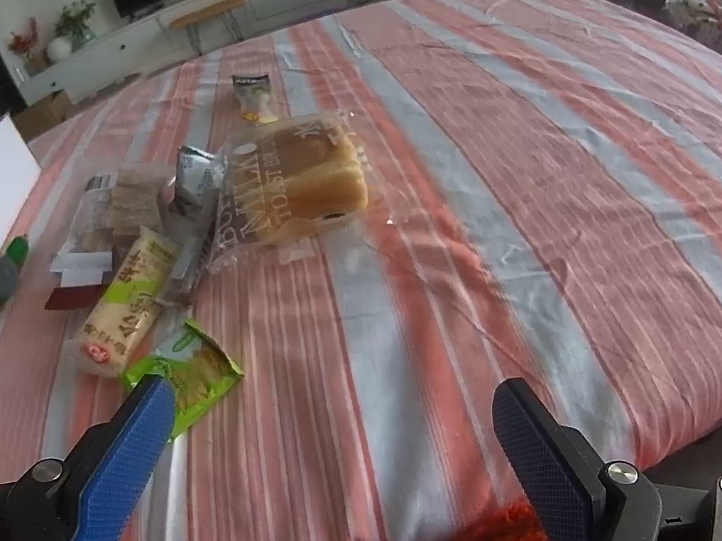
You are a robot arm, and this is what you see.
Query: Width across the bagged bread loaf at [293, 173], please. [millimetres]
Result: 84 millimetres
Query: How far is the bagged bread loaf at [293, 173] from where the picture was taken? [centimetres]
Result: 23.7 centimetres
